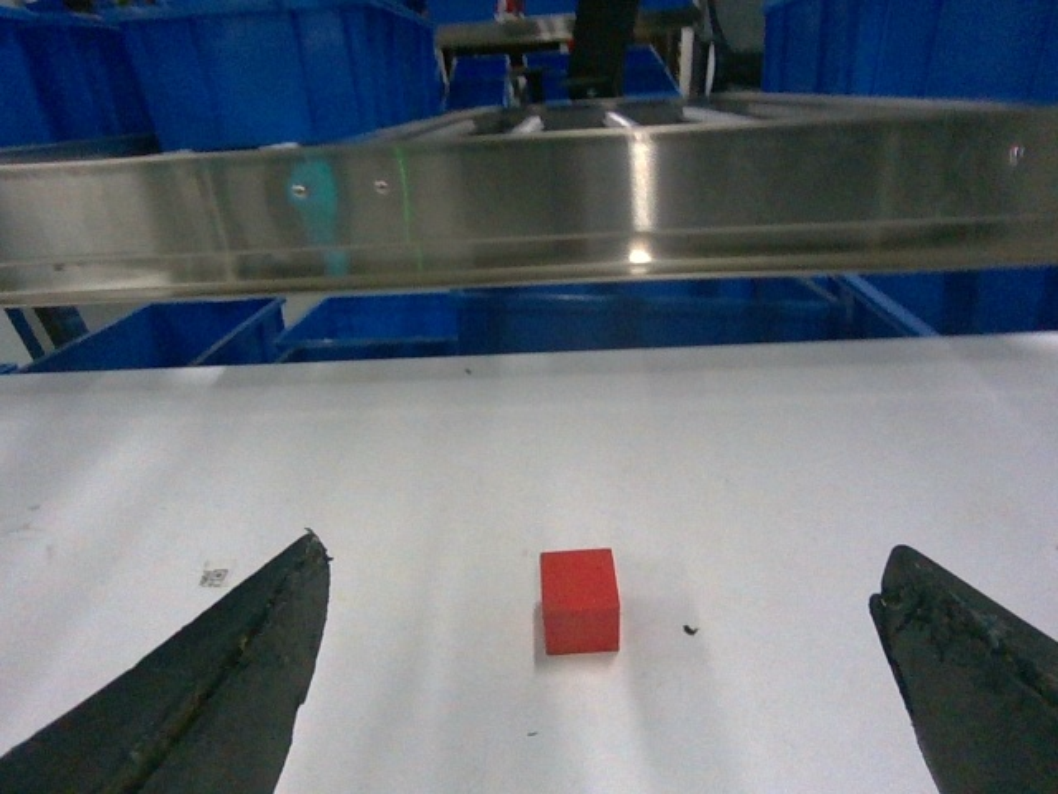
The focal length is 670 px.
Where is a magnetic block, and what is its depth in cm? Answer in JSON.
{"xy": [579, 599], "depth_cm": 30.0}
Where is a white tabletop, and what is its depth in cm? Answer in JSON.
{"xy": [498, 445], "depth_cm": 45.7}
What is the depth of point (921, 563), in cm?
9.1
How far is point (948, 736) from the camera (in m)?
0.09
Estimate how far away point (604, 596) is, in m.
0.30
